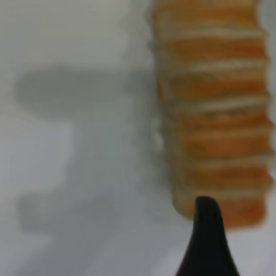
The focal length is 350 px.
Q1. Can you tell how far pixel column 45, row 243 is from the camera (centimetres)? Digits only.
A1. 21.9

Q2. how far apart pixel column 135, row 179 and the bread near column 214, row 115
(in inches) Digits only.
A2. 2.7

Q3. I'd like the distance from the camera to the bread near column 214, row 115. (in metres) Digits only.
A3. 0.188

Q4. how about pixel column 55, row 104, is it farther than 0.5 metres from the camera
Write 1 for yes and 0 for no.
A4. 0

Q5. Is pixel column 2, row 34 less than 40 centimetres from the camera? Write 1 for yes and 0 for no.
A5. 1

